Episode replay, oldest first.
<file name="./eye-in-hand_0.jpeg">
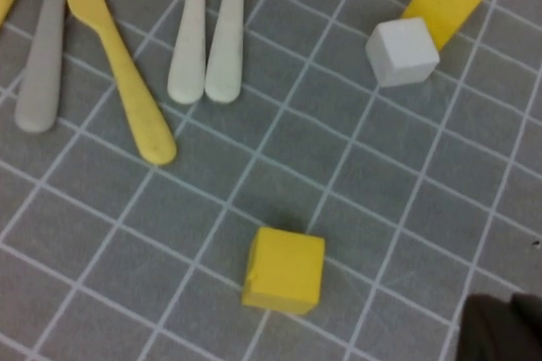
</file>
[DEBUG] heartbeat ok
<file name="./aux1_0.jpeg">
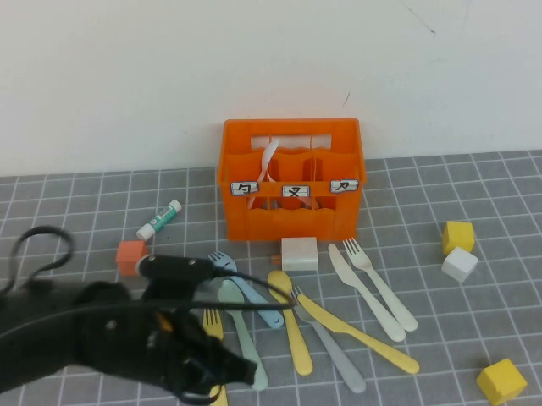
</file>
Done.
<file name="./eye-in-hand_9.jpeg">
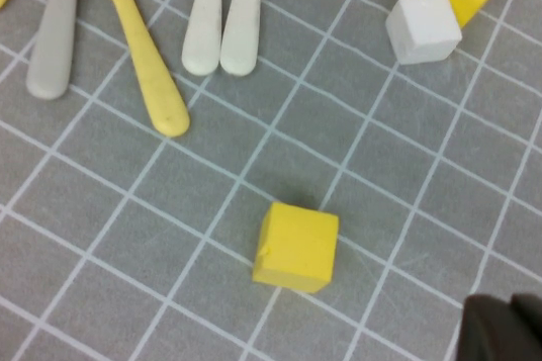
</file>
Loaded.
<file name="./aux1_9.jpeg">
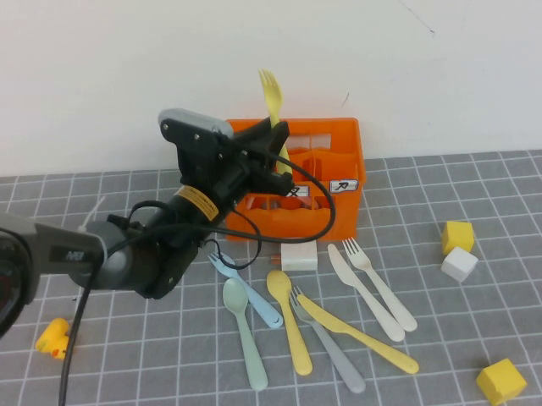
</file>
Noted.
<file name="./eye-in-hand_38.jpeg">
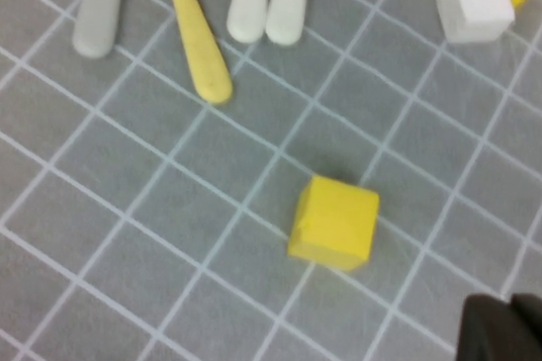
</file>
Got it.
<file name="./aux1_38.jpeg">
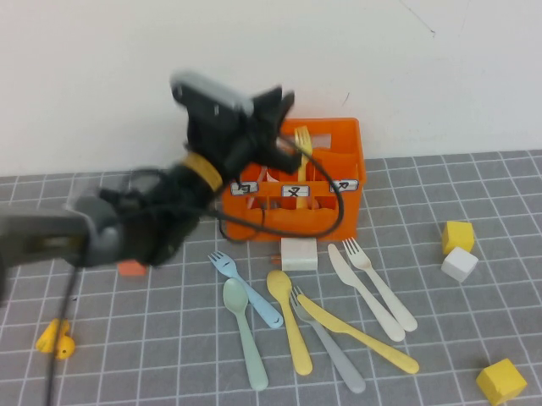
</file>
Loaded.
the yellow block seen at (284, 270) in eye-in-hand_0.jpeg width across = 3.9cm
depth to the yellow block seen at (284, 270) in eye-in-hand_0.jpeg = 31.5cm
